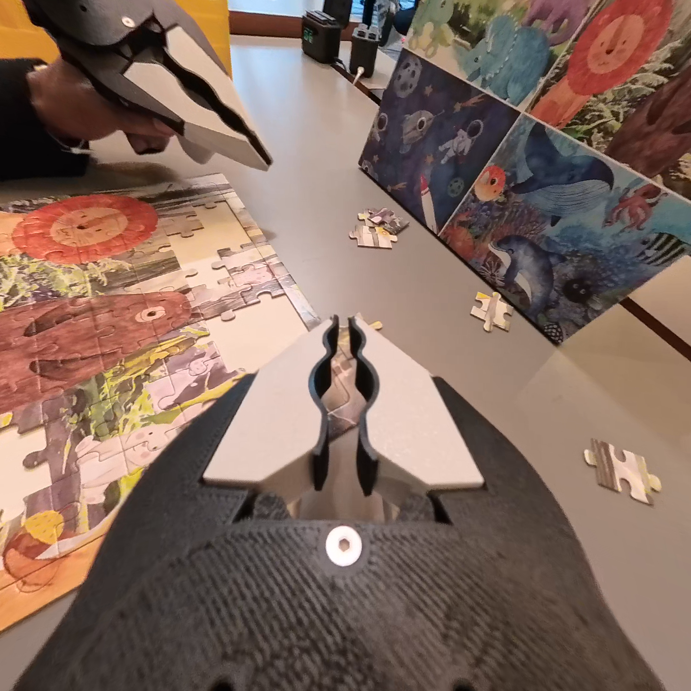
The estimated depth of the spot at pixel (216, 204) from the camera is 28.3 cm.
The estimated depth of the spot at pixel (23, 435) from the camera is 15.3 cm.
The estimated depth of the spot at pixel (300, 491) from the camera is 7.2 cm.
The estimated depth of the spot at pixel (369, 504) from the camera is 15.9 cm.
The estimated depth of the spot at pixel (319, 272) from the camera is 25.2 cm.
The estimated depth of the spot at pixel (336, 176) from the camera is 34.2 cm.
